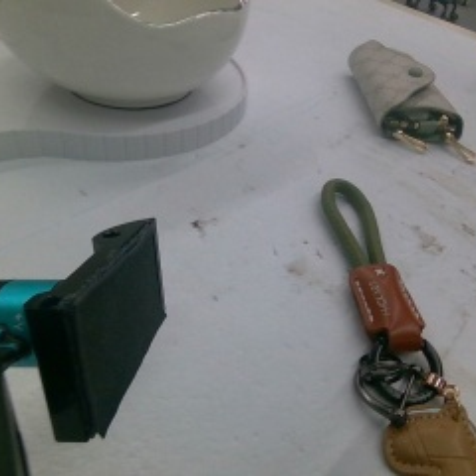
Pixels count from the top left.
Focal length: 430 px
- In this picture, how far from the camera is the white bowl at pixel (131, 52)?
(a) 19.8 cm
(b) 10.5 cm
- a
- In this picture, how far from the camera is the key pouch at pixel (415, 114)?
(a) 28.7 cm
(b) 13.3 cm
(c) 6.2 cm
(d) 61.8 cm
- a
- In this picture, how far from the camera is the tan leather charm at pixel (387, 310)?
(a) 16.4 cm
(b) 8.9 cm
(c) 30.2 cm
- a
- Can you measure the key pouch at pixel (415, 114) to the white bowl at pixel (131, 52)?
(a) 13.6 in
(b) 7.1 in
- b
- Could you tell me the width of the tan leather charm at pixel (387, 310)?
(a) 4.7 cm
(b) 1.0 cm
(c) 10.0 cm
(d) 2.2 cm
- d
